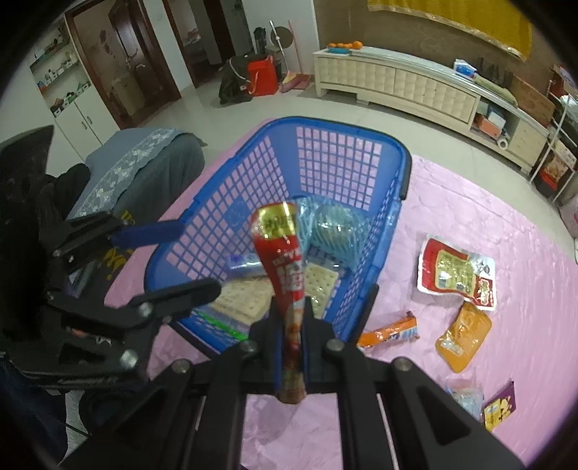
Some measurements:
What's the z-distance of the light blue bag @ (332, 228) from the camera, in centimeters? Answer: 25.6 cm
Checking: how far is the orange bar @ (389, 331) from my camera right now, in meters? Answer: 0.199 m
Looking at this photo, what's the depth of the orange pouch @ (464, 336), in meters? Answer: 0.193 m
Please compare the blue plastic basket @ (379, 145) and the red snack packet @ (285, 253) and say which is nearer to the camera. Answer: the red snack packet
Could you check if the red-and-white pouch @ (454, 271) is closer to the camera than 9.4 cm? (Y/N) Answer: N
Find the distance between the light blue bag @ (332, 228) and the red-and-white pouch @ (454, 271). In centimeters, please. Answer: 17.8 cm
